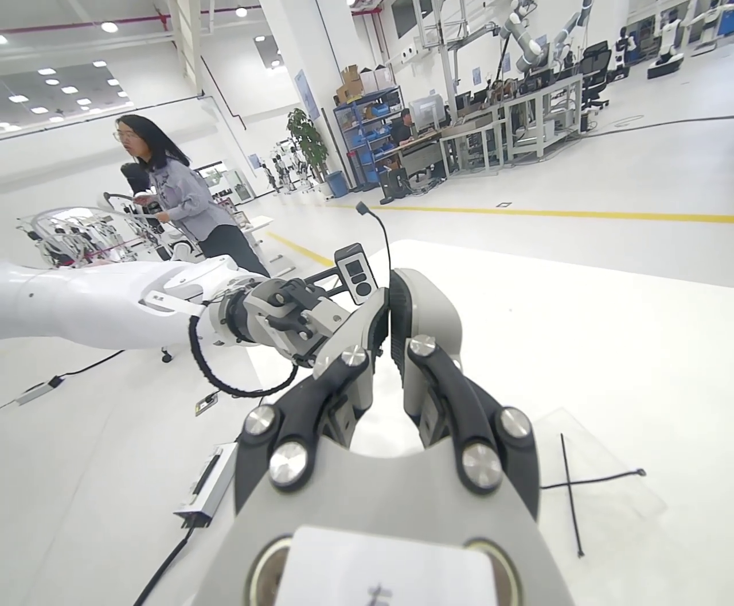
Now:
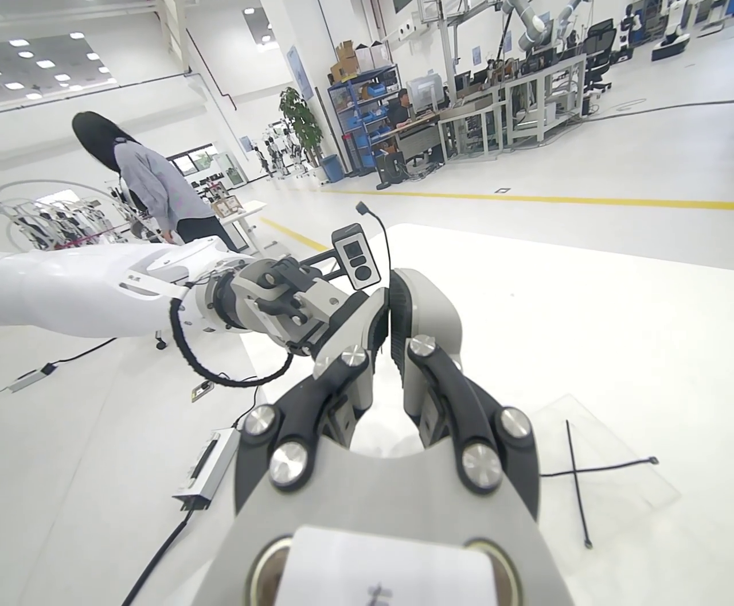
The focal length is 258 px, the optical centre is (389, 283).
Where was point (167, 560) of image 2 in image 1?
[167, 579]
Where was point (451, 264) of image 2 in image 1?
[451, 280]
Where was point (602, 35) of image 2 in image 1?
[598, 56]
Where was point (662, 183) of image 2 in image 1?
[662, 197]
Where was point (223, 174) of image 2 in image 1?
[232, 190]
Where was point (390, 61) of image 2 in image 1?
[393, 83]
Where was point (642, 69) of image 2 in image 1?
[638, 87]
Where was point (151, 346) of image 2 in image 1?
[157, 359]
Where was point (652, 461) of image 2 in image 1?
[640, 472]
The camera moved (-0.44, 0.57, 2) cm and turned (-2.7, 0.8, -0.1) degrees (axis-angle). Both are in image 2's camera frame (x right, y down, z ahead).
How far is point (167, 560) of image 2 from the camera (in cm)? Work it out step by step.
In image 1: (167, 579)
Lens distortion: small
Without the rotation = (167, 579) rotated by (2.7, -0.8, 0.1) degrees = (172, 555)
Disparity in x = 172 − 167 = 5 px, too small to triangulate
Depth ≈ 85.4 cm
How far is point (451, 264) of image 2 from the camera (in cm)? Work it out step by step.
In image 1: (451, 280)
Lens distortion: small
Without the rotation = (451, 280) rotated by (2.7, -0.8, 0.1) degrees = (447, 268)
Disparity in x = 447 − 451 = -4 px, too small to triangulate
Depth ≈ 57.5 cm
